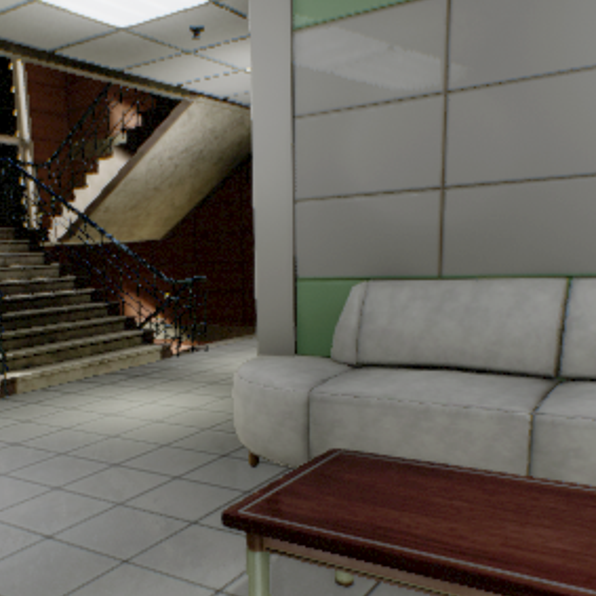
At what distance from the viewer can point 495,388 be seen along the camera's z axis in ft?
11.0

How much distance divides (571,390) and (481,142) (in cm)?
145

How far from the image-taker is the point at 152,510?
3.33 metres

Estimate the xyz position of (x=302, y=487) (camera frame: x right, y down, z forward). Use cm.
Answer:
(1, 65, 221)

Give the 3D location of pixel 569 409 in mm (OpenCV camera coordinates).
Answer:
(1125, 502, 3017)

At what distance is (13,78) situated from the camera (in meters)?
12.5

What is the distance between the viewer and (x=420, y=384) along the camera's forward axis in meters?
3.44

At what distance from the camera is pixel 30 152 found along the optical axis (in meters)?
12.6

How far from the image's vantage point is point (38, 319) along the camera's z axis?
25.1 ft

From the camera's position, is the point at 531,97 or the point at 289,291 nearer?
the point at 531,97

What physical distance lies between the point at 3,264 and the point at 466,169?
21.7 ft

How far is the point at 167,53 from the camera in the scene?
719 centimetres

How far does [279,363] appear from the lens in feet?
13.4

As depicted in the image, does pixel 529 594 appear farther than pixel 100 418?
No

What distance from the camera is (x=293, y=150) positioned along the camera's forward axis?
4471mm

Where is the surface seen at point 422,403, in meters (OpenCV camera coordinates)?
(0.56, 0.52, 3.26)

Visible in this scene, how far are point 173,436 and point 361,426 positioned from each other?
1.85 meters

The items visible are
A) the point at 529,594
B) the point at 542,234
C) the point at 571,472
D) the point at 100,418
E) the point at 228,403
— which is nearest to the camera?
the point at 529,594

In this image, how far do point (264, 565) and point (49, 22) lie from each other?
18.0 ft

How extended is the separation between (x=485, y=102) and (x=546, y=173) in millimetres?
503

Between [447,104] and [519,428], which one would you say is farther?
[447,104]

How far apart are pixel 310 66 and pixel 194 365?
4298 mm

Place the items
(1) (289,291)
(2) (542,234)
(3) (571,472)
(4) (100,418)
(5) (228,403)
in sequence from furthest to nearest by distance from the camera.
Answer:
(5) (228,403)
(4) (100,418)
(1) (289,291)
(2) (542,234)
(3) (571,472)
